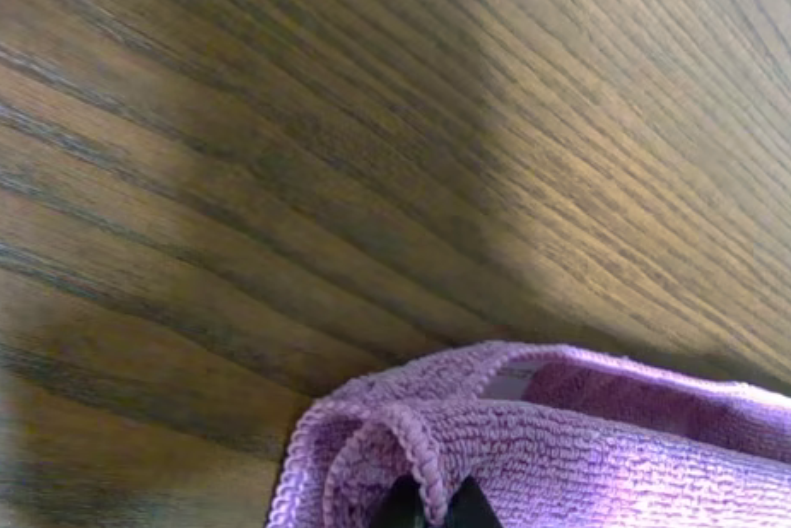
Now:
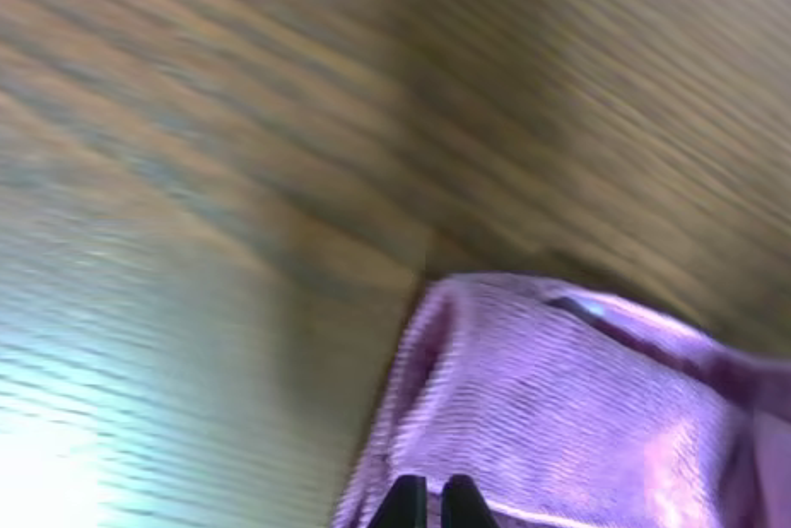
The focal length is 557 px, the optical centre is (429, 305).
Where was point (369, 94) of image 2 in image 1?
[197, 189]
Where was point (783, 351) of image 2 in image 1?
hidden
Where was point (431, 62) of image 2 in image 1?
[300, 137]
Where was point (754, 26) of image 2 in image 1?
[693, 99]
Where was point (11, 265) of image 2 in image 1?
out of view
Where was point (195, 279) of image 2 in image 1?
out of view
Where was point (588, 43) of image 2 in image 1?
[518, 114]
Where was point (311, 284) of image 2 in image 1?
[95, 511]
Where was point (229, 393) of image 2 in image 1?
out of view
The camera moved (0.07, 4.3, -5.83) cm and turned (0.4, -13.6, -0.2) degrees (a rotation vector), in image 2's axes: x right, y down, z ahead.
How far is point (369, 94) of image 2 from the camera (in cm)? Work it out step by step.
Same point in image 1: (197, 189)
Lens distortion: small
Corrected for the turn = (197, 189) rotated by (-0.4, 13.6, 0.2) degrees = (341, 200)
Shift in y = 200 - 94 = 106 px
Pixels from centre = 200 - 305 = -105 px
Depth = (focal length * move down - pixels from centre * move ahead) / shift = (557 * 4.3 - (-105) * (-5.83)) / 106 = (2395.1 - 612.15) / 106 = 1782.95 / 106 = 16.8 cm
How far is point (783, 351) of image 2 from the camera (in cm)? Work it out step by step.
Same point in image 1: hidden, so can't triangulate
Estimated depth: about 23.2 cm
